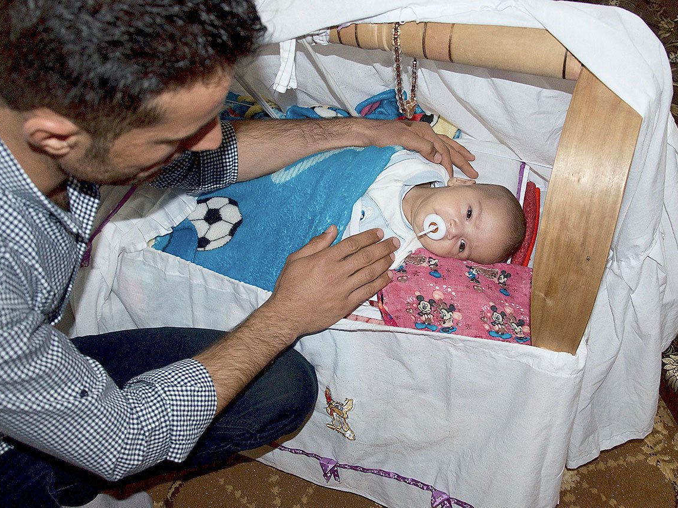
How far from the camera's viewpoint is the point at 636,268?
1.00 m

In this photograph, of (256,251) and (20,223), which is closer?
(20,223)

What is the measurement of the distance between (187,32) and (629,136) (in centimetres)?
54

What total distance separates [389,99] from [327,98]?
143mm

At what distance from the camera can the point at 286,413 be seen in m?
1.15

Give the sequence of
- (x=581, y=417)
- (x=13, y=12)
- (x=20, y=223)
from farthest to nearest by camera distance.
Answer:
(x=581, y=417)
(x=20, y=223)
(x=13, y=12)

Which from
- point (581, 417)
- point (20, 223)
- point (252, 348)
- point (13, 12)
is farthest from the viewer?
point (581, 417)

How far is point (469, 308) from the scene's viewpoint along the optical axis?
1131 mm

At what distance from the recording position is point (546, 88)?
1.12 meters

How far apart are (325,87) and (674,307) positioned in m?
0.82

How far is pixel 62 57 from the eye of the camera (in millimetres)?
683

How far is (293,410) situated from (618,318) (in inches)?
22.5

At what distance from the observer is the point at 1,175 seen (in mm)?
789

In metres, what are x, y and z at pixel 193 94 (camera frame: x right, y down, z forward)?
(-0.17, -0.19, 0.76)

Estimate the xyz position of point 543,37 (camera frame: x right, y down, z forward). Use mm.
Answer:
(279, -294, 886)

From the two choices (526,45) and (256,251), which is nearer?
(526,45)

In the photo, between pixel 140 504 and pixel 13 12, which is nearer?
pixel 13 12

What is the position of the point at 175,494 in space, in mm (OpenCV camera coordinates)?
(-350, 514, 1391)

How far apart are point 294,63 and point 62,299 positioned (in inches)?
21.4

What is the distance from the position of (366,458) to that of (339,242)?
1.48 ft

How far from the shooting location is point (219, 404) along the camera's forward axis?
3.16ft

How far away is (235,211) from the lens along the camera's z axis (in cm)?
130

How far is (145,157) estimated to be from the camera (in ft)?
2.73
